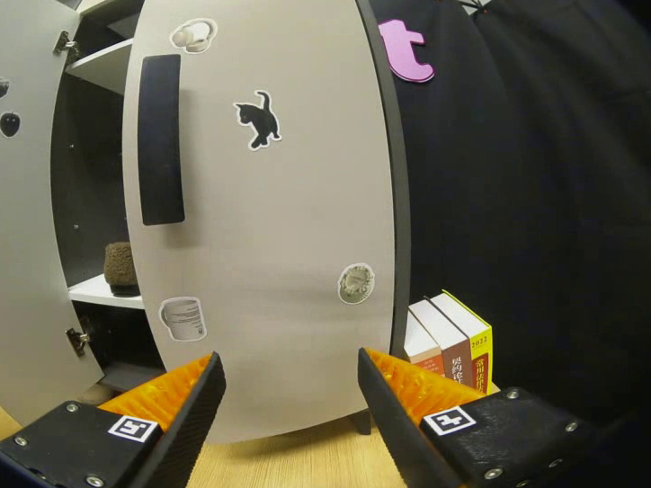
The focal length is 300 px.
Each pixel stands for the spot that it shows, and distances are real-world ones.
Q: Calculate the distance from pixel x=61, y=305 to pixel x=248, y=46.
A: I get 0.491 metres.
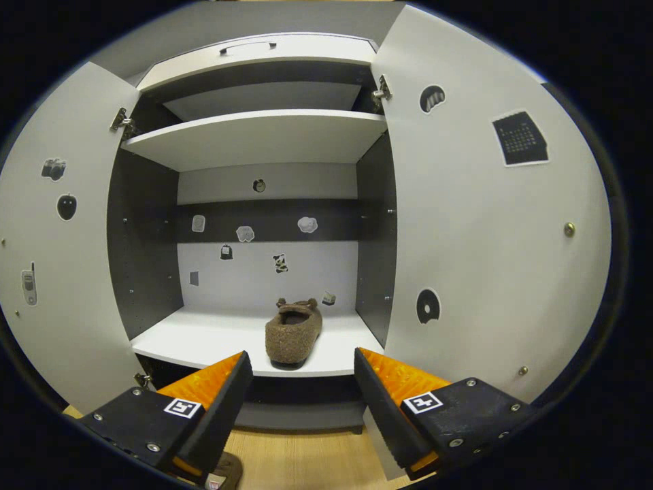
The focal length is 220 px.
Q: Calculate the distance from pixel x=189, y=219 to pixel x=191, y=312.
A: I get 0.293 metres.
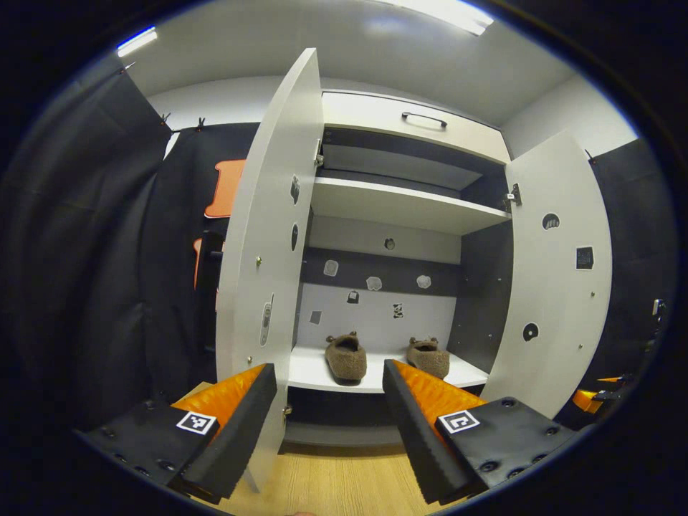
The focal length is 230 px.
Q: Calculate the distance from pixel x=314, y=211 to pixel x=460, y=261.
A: I get 0.521 metres.
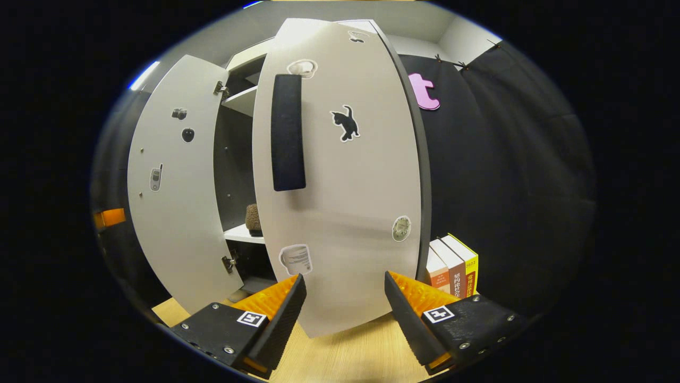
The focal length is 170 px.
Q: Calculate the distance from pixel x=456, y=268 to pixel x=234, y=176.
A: I get 0.663 metres.
